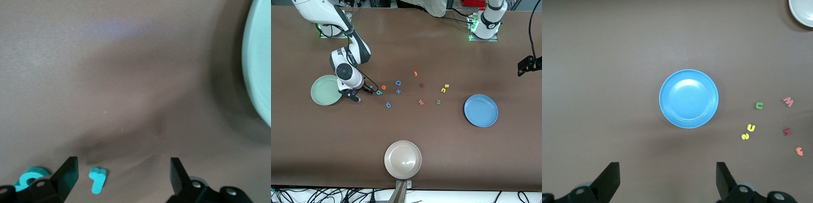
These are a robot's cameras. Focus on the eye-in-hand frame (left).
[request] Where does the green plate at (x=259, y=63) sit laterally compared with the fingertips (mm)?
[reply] 117 millimetres to the right or so.
